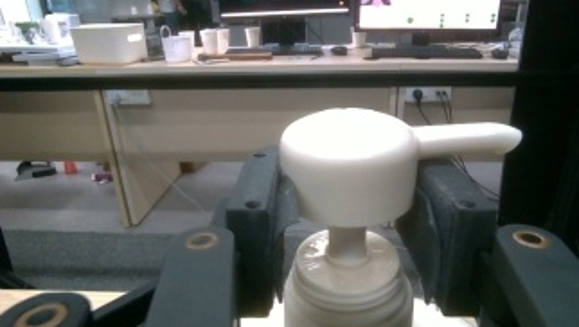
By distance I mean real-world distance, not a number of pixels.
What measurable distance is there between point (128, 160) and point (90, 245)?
40.3 centimetres

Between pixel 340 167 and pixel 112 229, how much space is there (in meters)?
1.978

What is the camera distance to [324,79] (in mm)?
1060

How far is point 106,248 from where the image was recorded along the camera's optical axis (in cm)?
170.8

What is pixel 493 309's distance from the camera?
6.9 cm

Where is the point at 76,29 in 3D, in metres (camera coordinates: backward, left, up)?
(-1.543, 0.833, 0.526)

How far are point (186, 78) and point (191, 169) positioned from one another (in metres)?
1.324

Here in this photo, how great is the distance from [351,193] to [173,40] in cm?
165.5

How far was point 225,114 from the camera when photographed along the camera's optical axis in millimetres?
1530

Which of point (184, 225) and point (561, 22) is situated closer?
point (561, 22)

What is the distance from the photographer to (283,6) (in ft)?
5.674

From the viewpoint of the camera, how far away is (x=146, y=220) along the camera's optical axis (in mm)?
1888

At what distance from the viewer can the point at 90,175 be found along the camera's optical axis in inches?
93.17

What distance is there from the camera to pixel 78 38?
5.089 ft

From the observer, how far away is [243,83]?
3.498 feet

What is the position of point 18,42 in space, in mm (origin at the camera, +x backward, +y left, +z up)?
(-1746, 1189, 536)

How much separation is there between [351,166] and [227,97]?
146.8cm

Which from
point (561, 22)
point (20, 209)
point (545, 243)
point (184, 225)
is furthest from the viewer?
point (20, 209)

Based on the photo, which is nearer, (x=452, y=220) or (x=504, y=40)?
(x=452, y=220)

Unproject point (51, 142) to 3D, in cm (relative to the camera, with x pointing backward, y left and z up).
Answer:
(-173.1, 103.1, 9.1)

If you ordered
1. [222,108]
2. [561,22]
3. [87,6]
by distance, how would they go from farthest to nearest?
[87,6] → [222,108] → [561,22]

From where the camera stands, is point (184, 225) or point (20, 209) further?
point (20, 209)

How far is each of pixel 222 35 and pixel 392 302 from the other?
6.078ft
